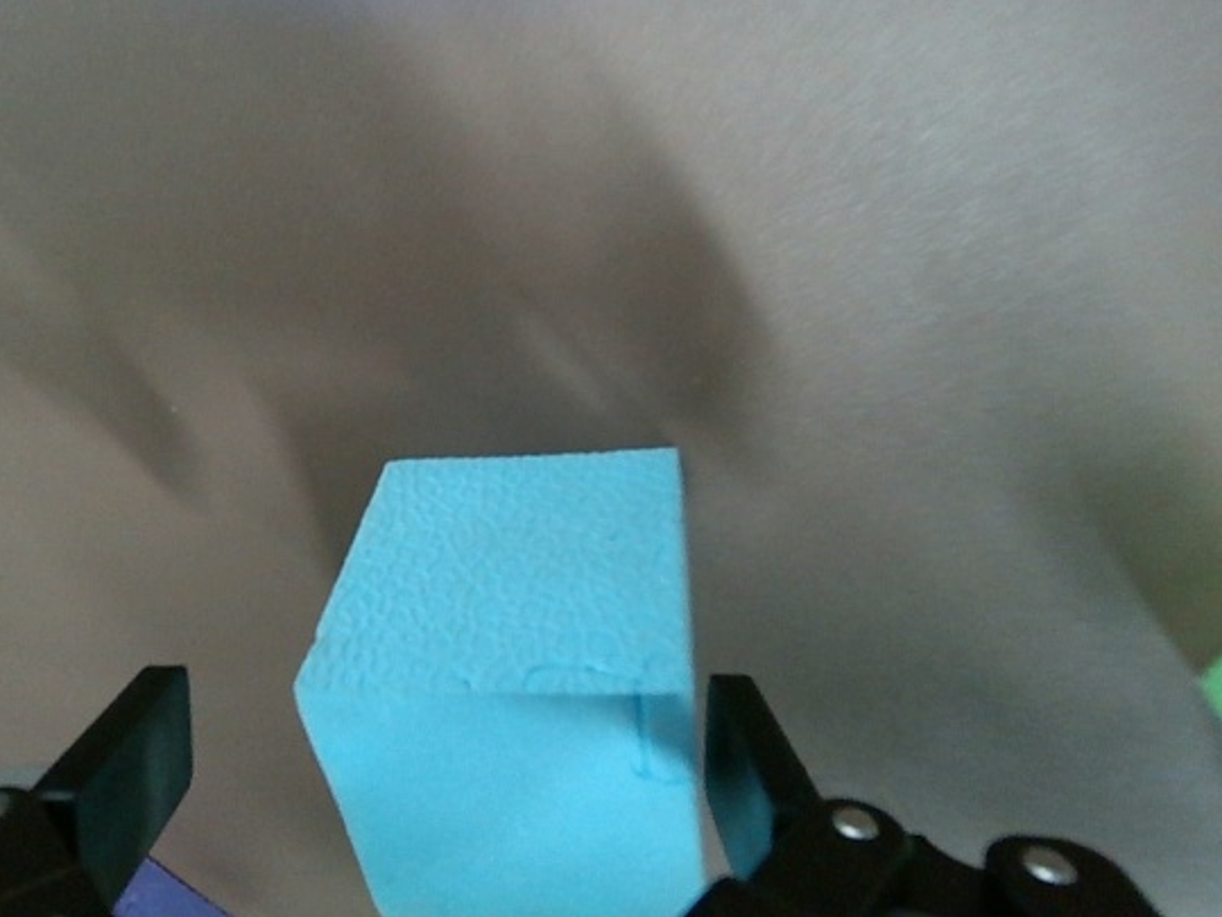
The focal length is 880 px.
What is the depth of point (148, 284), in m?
0.164
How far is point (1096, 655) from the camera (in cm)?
17.7
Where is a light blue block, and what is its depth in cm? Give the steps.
Position in the image: (494, 682)
Opposite edges: (297, 699), (693, 682)
Size in the image = √((693 - 297)² + (699 - 682)²) = 396 px
Actual size ≈ 5.6 cm
Depth = focal length × actual size / size in the image = 880 × 5.6 / 396 = 12.4 cm
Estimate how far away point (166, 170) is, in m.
0.152
